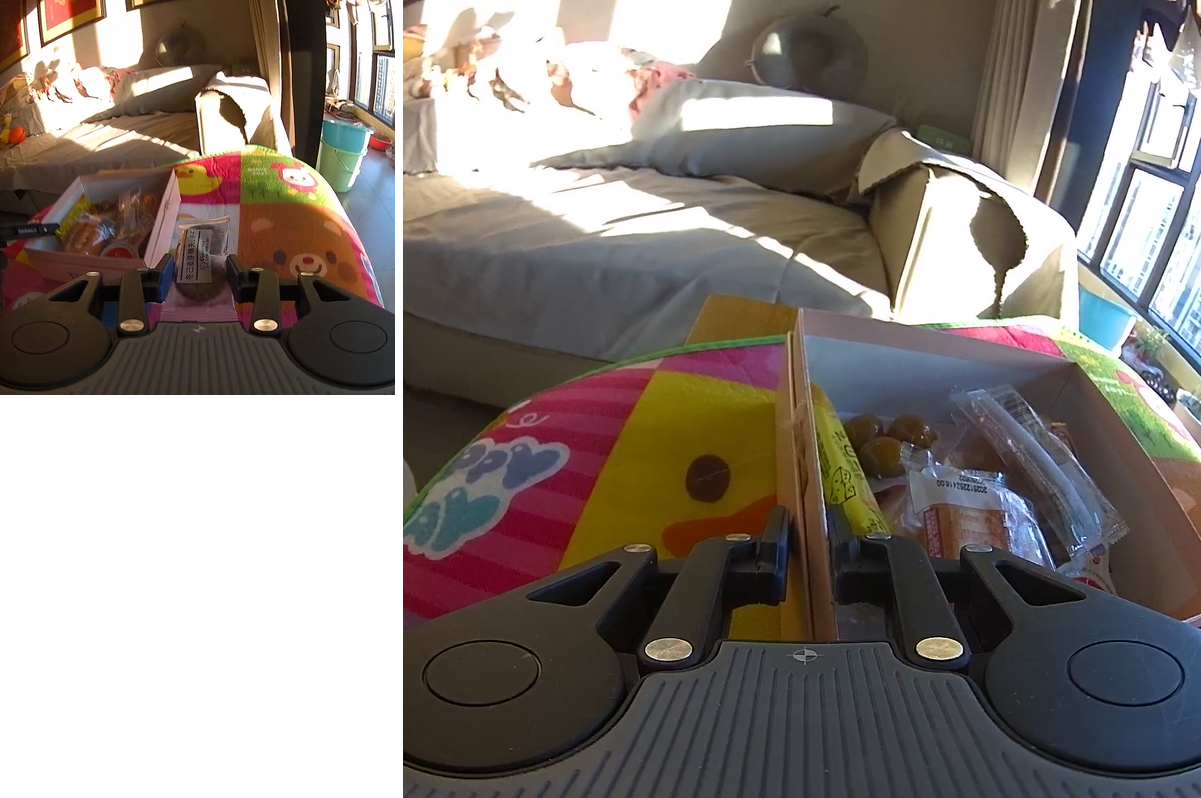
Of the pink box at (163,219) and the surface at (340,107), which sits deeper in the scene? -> The surface at (340,107).
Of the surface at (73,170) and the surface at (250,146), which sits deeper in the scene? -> The surface at (73,170).
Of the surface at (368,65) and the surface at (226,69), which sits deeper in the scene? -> The surface at (368,65).
